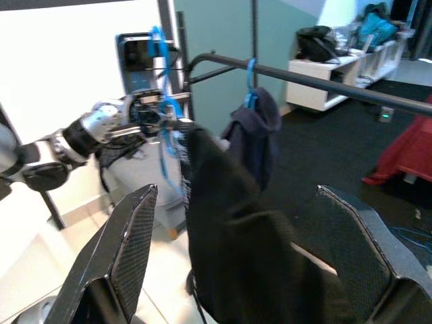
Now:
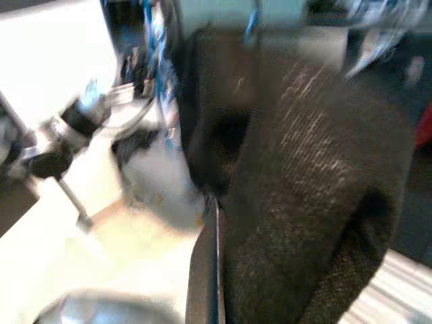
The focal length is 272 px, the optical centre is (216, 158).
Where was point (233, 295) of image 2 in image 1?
on the gripper
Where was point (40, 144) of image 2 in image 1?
[43, 155]
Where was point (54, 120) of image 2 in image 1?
[59, 134]
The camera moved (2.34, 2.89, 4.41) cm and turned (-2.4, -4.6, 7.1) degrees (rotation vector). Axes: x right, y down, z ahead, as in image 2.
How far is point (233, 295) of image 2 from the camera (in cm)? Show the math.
Same point in image 1: it moves with the camera, so can't triangulate
Depth by eye ≈ 6.4 cm
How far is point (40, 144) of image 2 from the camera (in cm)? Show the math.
Same point in image 1: (43, 155)
Lens distortion: small
Corrected for the turn = (43, 155) rotated by (2.4, 4.6, -7.1) degrees = (72, 163)
Parallax in x = 72 - 40 = 32 px
Pixels from centre = 72 - 216 = -144 px
Depth = (focal length · move right - pixels from centre · move ahead) / parallax = (272 · 2.34 - (-144) · 4.41) / 32 = (636.48 - (-635.04)) / 32 = 1271.52 / 32 = 39.7 cm
